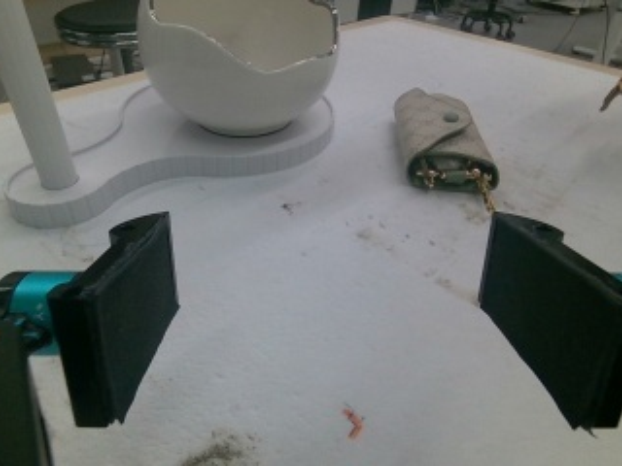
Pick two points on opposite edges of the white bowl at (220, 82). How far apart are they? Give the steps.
Real size ≈ 12.0 cm
Edge pixels: (144, 67), (333, 67)
Apparent size = 333 - 144 = 189 px
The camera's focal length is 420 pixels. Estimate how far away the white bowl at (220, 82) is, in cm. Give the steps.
Distance from the camera = focal length · real size / apparent size = 420 · 12.0 / 189 = 26.7 cm
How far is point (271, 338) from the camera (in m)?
0.18
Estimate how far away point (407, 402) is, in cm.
16.2
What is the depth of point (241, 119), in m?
0.27
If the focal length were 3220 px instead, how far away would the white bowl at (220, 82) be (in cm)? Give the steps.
Distance from the camera = focal length · real size / apparent size = 3220 · 12.0 / 189 = 204.4 cm
